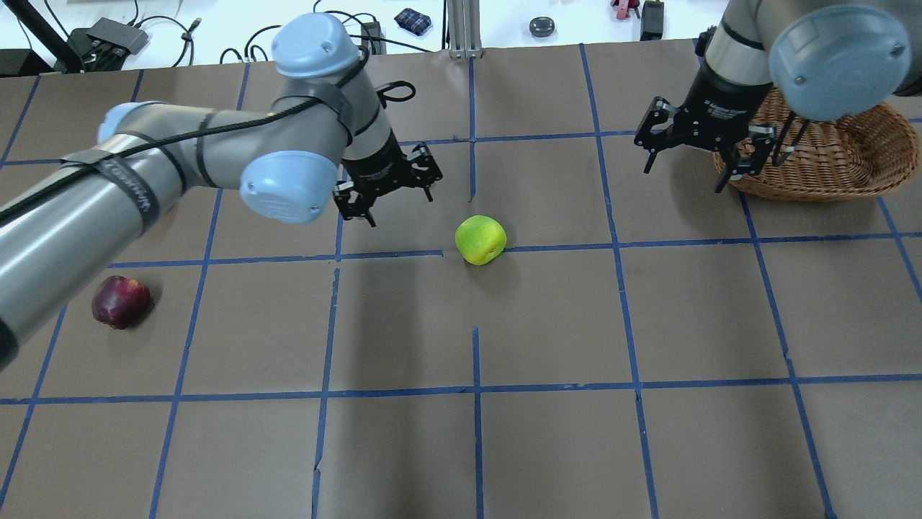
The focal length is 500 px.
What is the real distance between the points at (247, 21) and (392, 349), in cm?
97.2
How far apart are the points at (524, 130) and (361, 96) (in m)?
0.558
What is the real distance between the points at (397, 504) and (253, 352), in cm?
33.7
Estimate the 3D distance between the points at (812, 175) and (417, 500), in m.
0.861
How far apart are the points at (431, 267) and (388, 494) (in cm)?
36.1
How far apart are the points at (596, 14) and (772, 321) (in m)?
0.817
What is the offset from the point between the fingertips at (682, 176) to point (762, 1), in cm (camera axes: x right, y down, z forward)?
-2.0, -12.3, -21.2
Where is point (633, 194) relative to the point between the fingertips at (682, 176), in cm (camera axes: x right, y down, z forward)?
2.0, -0.9, 25.0
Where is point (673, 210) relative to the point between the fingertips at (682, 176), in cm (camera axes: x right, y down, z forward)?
8.6, 2.1, 23.5
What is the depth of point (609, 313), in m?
0.826
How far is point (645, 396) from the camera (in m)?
0.769
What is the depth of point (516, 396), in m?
0.777
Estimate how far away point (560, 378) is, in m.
0.788
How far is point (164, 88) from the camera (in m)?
1.088
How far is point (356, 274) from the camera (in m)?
0.879
